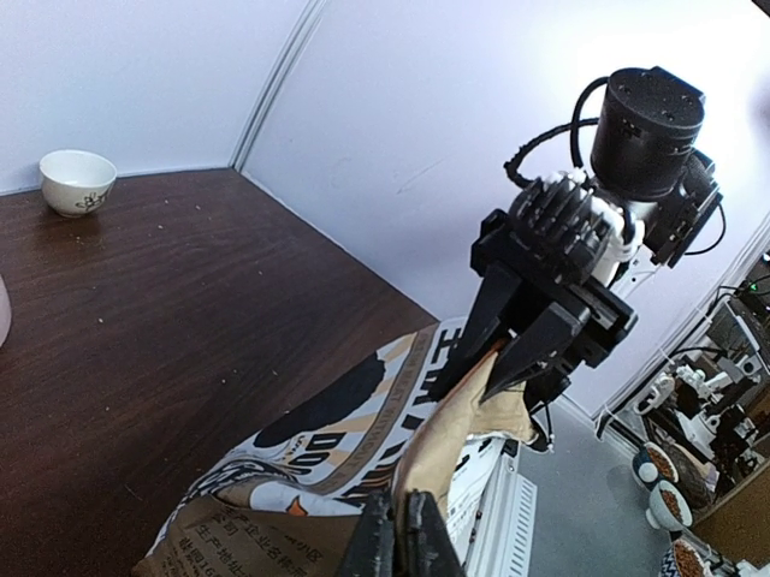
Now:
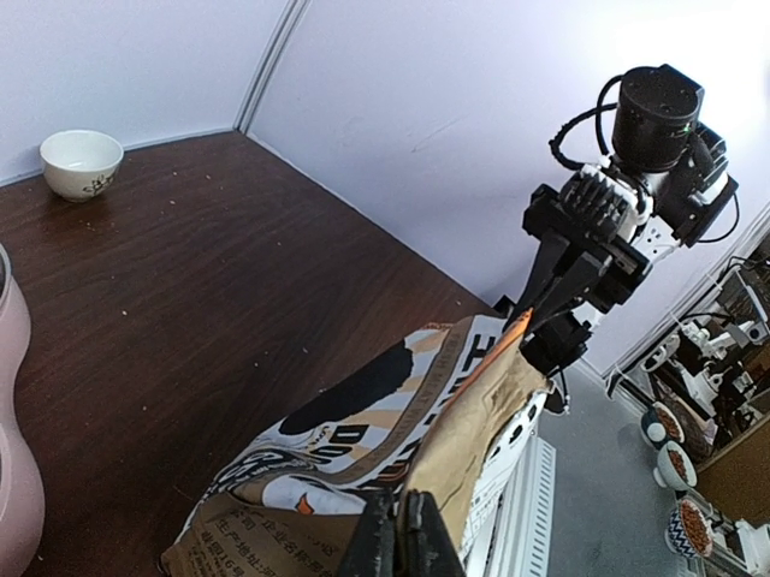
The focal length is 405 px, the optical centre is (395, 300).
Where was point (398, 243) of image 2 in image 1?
[382, 281]
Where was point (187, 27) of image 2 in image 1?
[186, 62]
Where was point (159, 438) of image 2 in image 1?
[117, 438]
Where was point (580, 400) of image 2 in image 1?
[566, 440]
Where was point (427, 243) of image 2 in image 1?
[412, 283]
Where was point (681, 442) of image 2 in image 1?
[675, 482]
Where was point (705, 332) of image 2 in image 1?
[700, 373]
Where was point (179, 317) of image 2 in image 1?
[153, 330]
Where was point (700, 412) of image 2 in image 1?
[699, 456]
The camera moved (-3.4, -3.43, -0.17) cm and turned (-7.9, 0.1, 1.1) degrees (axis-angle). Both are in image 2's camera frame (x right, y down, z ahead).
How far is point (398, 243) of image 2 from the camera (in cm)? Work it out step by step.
Match in image 1: (382, 281)
Lens distortion: small
With the camera's turn undone = (382, 281) rotated by (7.9, -0.1, -1.1) degrees = (380, 225)
Shift in x = 380 − 398 = -18 px
Pixels from centre = 380 − 395 = -15 px
Depth = (focal length × move right − pixels from centre × move ahead) / shift = (405 × (-3.4) − (-15) × (-0.17)) / (-18) = (-1377 − 2.55) / (-18) = -1379.55 / (-18) = 76.6 cm
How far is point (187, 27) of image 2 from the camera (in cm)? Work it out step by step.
Match in image 1: (186, 62)
Lens distortion: too large to triangulate
Depth by eye ≈ 50.4 cm
